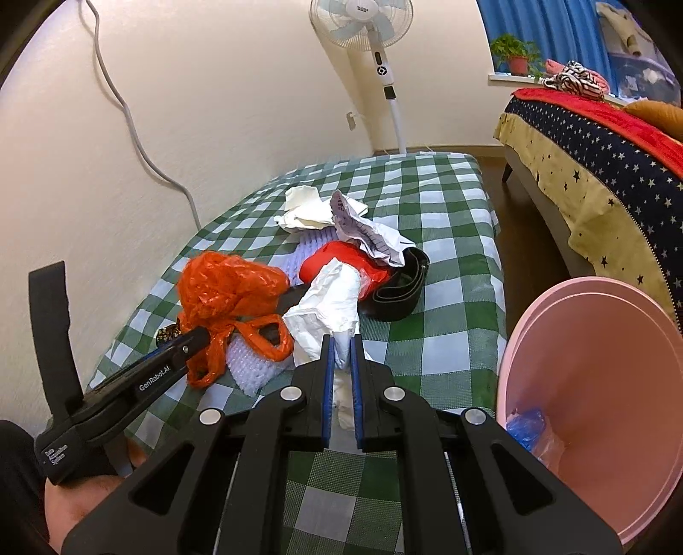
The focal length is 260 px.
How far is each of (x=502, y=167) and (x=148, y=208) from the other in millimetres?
1503

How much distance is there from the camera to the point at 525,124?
54.6cm

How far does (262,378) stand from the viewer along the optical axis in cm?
18.7

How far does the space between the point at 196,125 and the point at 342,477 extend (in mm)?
580

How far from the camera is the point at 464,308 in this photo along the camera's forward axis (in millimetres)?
182

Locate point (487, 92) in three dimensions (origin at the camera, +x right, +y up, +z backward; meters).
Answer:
(0.785, 1.006, -0.968)

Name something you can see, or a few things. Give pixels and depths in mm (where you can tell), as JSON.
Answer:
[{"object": "orange plastic bag", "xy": [226, 285], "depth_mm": 191}, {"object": "white crumpled bag", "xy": [328, 308], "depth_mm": 138}, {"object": "blue plastic bag", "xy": [527, 425], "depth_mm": 277}, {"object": "pink bin", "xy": [598, 384]}, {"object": "black strap coil", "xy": [401, 290], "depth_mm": 198}]

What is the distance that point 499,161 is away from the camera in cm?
117.0

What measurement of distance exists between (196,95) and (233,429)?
58.3 cm

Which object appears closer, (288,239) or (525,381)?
(525,381)

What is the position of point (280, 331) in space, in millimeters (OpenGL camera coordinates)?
(-48, -40, -202)

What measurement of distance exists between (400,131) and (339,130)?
1.104 feet

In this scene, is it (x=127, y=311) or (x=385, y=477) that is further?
(x=127, y=311)

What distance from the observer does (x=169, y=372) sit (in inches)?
4.81

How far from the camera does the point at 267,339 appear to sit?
20.3 cm

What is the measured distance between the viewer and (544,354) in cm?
20.6

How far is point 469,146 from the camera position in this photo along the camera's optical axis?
4.020ft

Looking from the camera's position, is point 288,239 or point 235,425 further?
point 288,239
